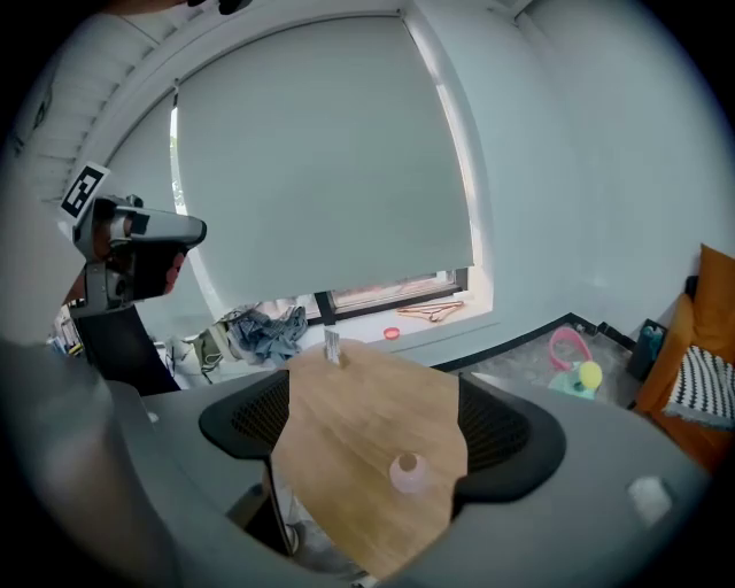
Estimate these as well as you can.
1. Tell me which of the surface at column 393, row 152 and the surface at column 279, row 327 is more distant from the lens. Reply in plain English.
Of the surface at column 393, row 152 and the surface at column 279, row 327, the one sitting further away is the surface at column 279, row 327.
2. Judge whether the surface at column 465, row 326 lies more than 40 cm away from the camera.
yep
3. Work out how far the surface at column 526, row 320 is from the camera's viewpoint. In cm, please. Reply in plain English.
The surface at column 526, row 320 is at a depth of 90.3 cm.
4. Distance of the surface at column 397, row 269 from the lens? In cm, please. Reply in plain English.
The camera is separated from the surface at column 397, row 269 by 89.9 cm.
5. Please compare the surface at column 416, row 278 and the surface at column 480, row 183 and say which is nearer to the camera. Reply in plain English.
Depth-wise, of the surface at column 416, row 278 and the surface at column 480, row 183, the nearer is the surface at column 480, row 183.
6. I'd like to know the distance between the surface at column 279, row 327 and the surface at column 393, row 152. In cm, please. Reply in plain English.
distance from the surface at column 279, row 327 to the surface at column 393, row 152 is roughly 107.7 cm
